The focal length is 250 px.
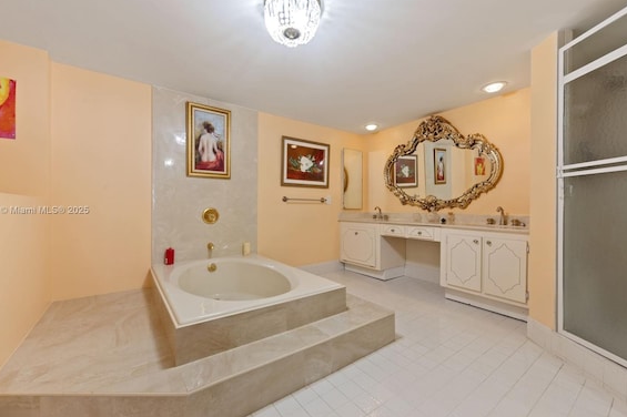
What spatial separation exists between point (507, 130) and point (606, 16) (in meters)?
1.15

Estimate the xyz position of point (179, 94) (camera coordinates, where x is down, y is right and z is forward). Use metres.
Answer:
(-1.21, -1.44, 2.64)

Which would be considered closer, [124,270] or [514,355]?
[514,355]

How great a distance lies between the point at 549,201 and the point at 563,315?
2.54 ft

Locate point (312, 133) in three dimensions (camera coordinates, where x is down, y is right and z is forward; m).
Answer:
(-1.10, -0.03, 3.73)

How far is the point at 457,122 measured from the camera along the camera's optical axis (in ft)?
10.4

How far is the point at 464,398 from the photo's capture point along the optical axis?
1.38 metres

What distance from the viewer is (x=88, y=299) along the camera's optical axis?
6.99 ft

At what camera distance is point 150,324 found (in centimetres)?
179

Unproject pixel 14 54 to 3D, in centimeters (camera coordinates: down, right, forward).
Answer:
(-113, -220, 176)

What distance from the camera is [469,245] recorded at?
2.62 metres

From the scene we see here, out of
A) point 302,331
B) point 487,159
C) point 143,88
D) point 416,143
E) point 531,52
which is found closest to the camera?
point 302,331

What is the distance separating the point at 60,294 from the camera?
208cm

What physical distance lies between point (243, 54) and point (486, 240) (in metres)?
2.72

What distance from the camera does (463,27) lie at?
1.74m

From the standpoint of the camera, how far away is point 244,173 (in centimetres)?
310

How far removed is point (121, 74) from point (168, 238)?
1602 mm

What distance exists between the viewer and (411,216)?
362 centimetres

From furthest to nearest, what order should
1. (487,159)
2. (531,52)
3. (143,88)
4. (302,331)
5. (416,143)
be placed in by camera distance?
(416,143)
(487,159)
(143,88)
(531,52)
(302,331)

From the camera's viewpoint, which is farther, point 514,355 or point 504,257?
point 504,257

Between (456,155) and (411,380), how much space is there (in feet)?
8.65

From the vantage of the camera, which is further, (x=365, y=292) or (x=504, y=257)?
(x=365, y=292)

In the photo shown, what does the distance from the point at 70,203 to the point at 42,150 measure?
47 cm
